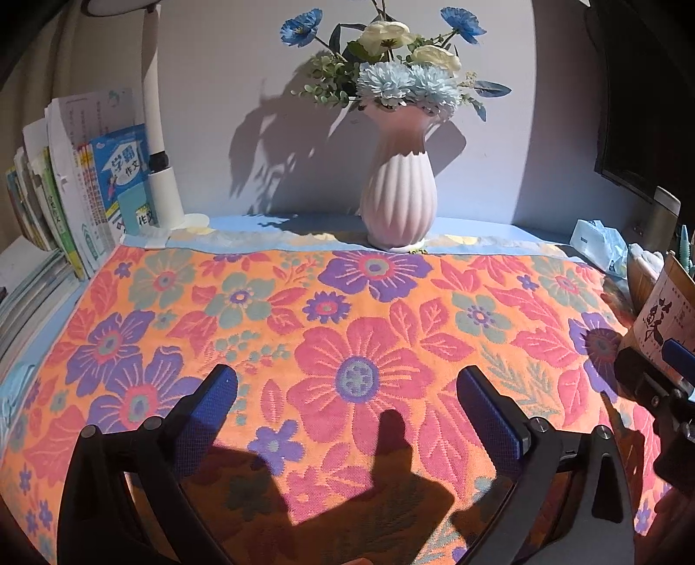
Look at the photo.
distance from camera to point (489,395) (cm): 8.2
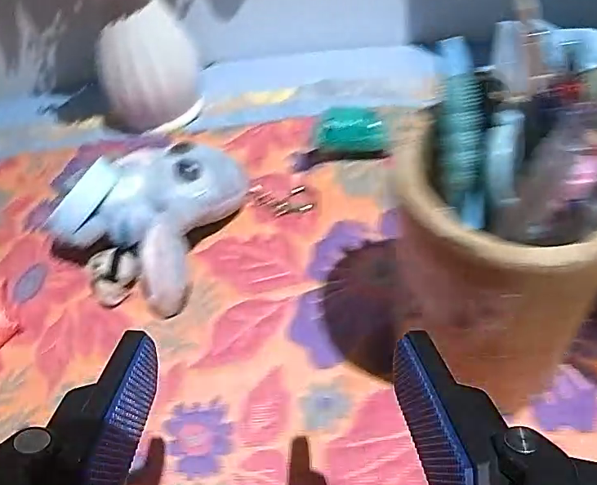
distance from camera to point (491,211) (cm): 17.2
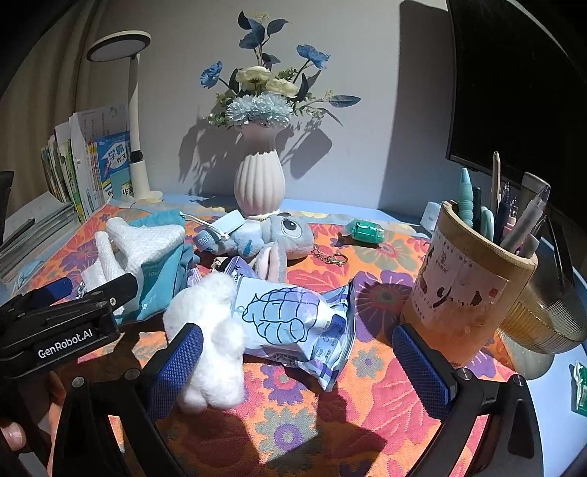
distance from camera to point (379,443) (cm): 10.8
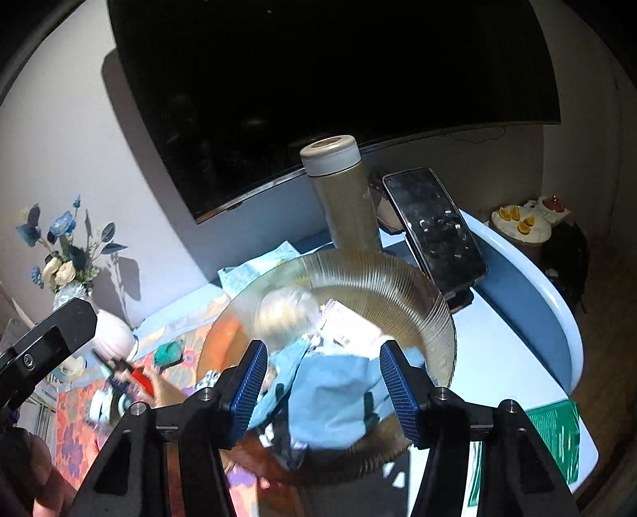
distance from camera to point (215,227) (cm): 45.0
